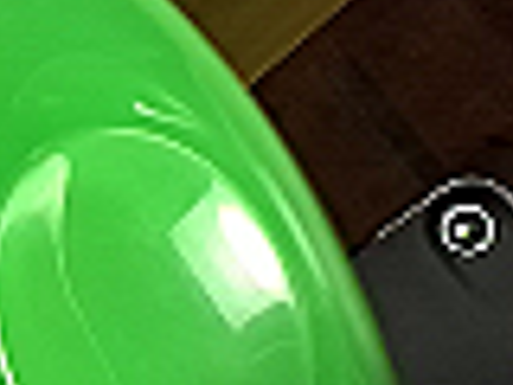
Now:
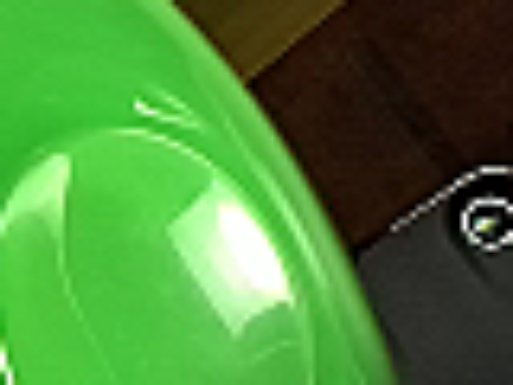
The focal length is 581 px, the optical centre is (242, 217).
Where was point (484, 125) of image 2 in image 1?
[462, 137]
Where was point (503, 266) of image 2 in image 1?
[481, 270]
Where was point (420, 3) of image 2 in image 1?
[397, 22]
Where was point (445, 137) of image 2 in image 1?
[426, 150]
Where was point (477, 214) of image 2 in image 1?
[457, 221]
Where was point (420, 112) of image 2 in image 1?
[401, 126]
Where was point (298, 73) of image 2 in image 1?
[283, 91]
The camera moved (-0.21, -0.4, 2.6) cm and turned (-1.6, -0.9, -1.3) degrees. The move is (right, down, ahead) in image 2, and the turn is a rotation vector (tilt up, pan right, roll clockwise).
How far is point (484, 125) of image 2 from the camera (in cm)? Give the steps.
Match in image 1: (462, 137)
Lens distortion: small
With the camera's turn undone = (462, 137) rotated by (1.6, 0.9, 1.3) degrees = (475, 125)
Disparity in x = 475 - 484 = -9 px, too small to triangulate
Depth ≈ 84.0 cm
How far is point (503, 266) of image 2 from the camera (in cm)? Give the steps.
Match in image 1: (481, 270)
Lens distortion: small
With the camera's turn undone = (481, 270) rotated by (1.6, 0.9, 1.3) degrees = (490, 260)
Disparity in x = 490 - 503 = -13 px
Pixels from centre = 490 - 242 = 248 px
Depth = (focal length * move right - pixels from centre * move ahead) / disparity = (581 * (-0.21) - 248 * 2.6) / (-13) = (-122.01 - 644.8) / (-13) = -766.81 / (-13) = 59.0 cm
